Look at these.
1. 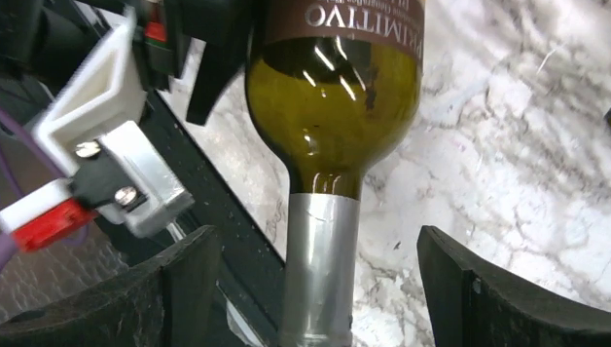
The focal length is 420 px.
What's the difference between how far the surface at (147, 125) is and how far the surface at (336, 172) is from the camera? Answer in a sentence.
The surface at (147, 125) is farther from the camera than the surface at (336, 172) by 26.5cm.
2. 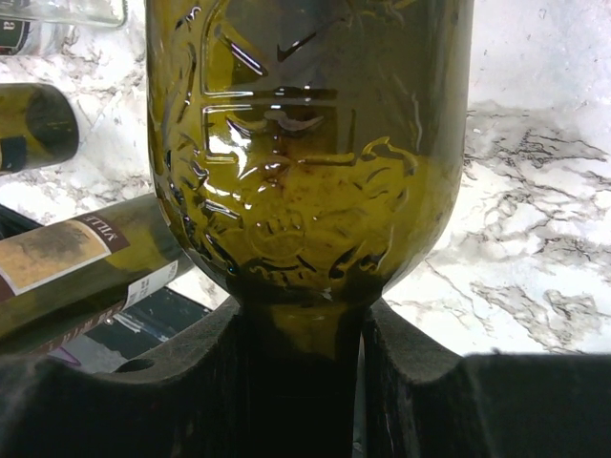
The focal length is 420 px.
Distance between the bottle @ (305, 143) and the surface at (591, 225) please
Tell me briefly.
Straight-line distance, the bottle @ (305, 143) to the surface at (591, 225): 19.2cm.
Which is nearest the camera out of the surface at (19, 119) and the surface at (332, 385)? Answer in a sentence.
Weighing the surface at (19, 119) against the surface at (332, 385) for camera distance, the nearer is the surface at (332, 385).
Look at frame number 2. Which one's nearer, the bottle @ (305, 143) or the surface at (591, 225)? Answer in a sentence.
Of the bottle @ (305, 143) and the surface at (591, 225), the one in front from the camera's view is the bottle @ (305, 143).
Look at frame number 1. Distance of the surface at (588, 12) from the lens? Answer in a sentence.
The distance between the lens and the surface at (588, 12) is 36.0cm.
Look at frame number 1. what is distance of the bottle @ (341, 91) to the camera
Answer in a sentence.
From where the picture was taken, the bottle @ (341, 91) is about 15.0cm away.
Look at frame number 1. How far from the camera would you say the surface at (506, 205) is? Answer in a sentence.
The surface at (506, 205) sits 36.8cm from the camera.
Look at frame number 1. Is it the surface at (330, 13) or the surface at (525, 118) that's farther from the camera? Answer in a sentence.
Of the surface at (330, 13) and the surface at (525, 118), the more remote from the camera is the surface at (525, 118).
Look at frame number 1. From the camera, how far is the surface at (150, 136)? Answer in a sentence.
The distance from the camera to the surface at (150, 136) comes out to 42.3cm.
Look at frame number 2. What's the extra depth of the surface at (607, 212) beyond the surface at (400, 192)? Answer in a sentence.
Compared with the surface at (400, 192), the surface at (607, 212) is farther from the lens by 10.8cm.
